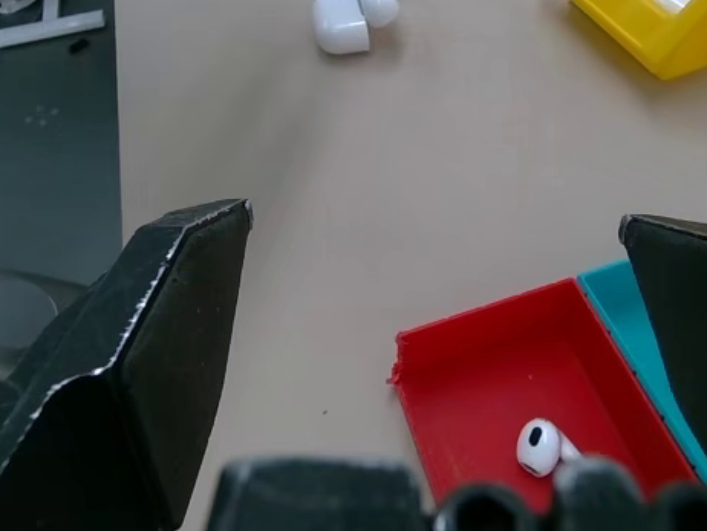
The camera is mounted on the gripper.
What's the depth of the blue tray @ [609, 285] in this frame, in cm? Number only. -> 23
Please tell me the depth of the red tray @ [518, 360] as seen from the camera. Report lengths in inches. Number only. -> 9
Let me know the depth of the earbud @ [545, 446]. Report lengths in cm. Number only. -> 20
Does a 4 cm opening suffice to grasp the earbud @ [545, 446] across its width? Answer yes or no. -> yes
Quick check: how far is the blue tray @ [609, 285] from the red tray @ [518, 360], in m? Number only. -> 0.04
